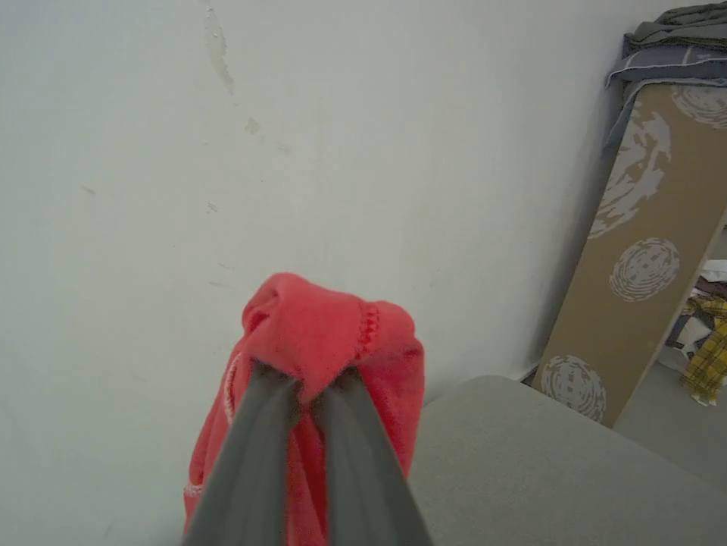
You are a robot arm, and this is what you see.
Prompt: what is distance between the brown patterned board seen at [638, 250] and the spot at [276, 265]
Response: Around 94.4cm.

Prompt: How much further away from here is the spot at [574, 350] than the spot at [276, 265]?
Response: I'd say 70.5cm.

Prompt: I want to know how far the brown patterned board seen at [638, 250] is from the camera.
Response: Around 99.1cm.

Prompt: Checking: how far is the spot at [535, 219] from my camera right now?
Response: Around 95.6cm.

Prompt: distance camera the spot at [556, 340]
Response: Roughly 121.5cm.

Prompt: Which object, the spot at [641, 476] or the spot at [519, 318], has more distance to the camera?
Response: I'd go with the spot at [519, 318].

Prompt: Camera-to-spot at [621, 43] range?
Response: 95.4cm from the camera.

